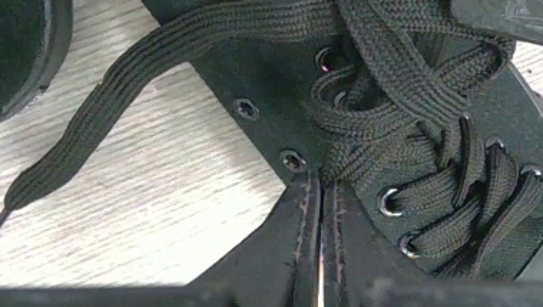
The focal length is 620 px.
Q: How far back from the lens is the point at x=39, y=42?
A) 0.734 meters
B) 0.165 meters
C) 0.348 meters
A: B) 0.165 meters
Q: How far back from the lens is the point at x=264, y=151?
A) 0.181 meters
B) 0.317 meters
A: A) 0.181 meters
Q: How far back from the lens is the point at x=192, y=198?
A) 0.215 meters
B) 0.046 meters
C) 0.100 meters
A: A) 0.215 meters
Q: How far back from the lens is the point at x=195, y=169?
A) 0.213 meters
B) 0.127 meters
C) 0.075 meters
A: A) 0.213 meters
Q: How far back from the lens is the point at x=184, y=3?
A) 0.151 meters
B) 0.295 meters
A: A) 0.151 meters
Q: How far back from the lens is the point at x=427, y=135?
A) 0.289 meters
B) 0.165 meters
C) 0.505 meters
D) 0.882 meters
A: B) 0.165 meters
